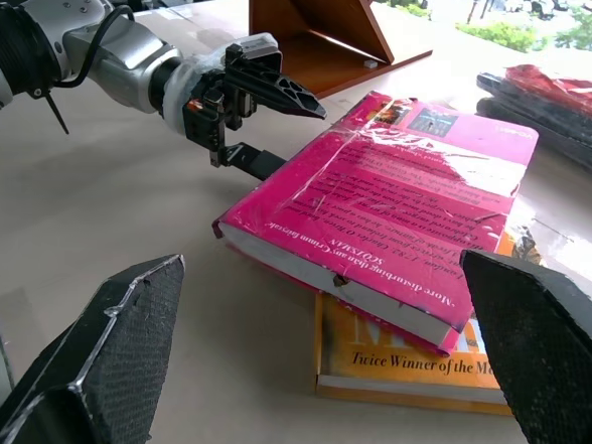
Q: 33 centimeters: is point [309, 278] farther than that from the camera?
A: no
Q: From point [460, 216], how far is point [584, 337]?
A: 17.8 centimeters
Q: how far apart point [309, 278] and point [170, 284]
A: 12.9 centimeters
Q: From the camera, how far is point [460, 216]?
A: 23.1 centimeters
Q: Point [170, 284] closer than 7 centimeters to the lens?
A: no
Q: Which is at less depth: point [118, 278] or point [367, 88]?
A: point [118, 278]
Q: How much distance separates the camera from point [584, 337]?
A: 6.2 centimeters
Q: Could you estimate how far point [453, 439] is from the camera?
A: 20.4 centimeters
